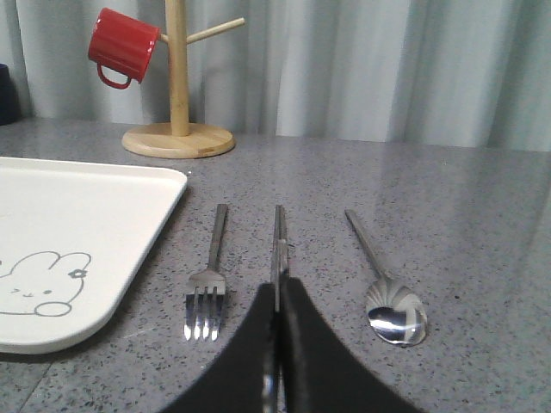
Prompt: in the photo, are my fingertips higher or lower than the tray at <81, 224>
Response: lower

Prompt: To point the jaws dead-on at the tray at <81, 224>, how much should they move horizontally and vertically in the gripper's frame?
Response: left: 6.4 inches; down: 2.9 inches

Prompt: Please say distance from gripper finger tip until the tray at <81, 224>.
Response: about 11.2 inches

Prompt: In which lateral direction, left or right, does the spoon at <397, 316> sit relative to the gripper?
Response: right

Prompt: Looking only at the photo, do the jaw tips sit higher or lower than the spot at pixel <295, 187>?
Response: lower

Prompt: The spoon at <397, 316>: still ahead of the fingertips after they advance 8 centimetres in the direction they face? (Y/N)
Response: Y

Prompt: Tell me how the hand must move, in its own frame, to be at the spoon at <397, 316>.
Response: right: 2.8 inches; down: 3.4 inches; forward: 4.6 inches

